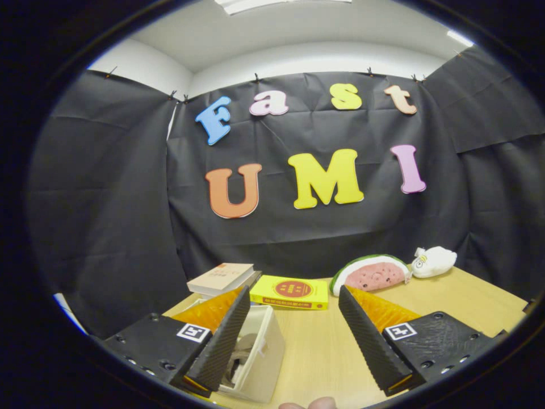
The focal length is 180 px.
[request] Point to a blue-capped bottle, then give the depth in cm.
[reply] I can't see the blue-capped bottle here.
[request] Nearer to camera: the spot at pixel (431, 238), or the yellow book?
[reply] When the spot at pixel (431, 238) and the yellow book are compared by distance to the camera, the closer is the yellow book.
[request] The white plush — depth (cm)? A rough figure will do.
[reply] The distance from the camera to the white plush is 45 cm.
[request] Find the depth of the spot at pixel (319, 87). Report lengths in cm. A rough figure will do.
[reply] Looking through the camera, the spot at pixel (319, 87) is about 88 cm away.
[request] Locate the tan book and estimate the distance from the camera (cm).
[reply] (221, 279), 63 cm
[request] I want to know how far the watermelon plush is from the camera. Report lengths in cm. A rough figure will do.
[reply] The watermelon plush is at a depth of 51 cm.
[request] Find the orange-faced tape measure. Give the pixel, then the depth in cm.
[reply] This image doesn't seem to have an orange-faced tape measure in it.
